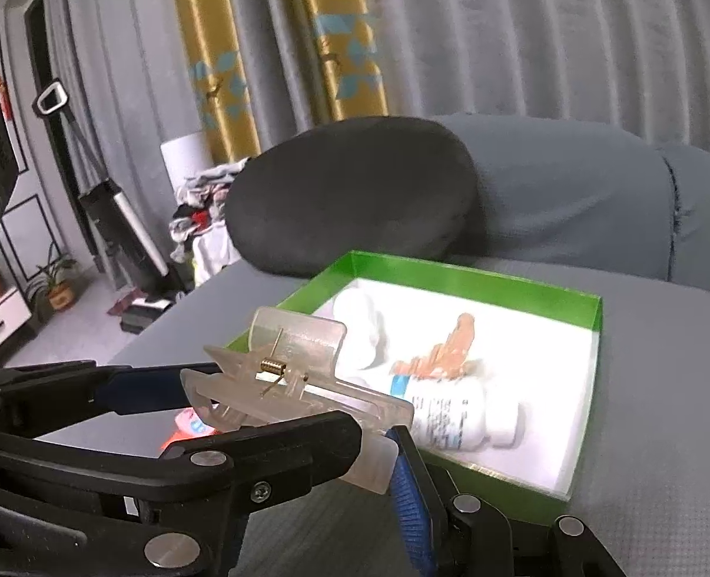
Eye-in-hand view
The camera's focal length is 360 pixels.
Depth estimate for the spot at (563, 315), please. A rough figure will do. 29 centimeters
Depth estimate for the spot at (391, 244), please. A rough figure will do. 43 centimeters
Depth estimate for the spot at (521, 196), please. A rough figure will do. 51 centimeters
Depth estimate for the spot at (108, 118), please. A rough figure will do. 125 centimeters
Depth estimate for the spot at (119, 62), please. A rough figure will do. 109 centimeters
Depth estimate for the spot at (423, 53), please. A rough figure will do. 83 centimeters
